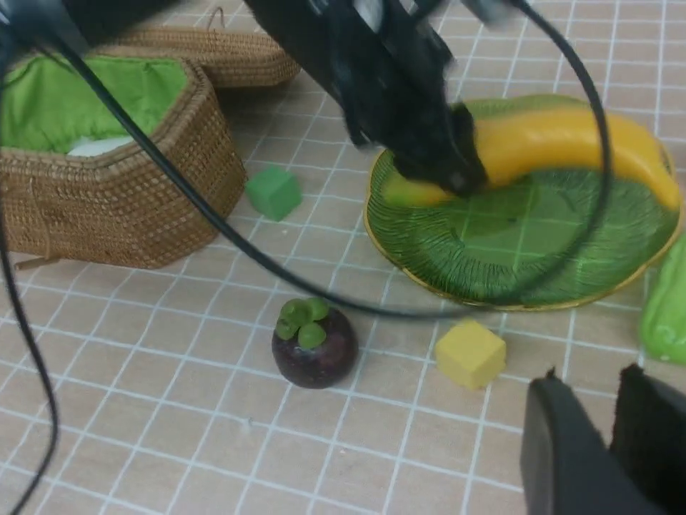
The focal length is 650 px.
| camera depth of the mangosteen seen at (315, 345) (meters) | 0.452 |
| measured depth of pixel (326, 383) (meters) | 0.468 |
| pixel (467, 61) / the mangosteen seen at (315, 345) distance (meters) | 0.431 |
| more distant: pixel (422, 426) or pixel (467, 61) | pixel (467, 61) |
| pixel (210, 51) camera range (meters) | 0.677 |
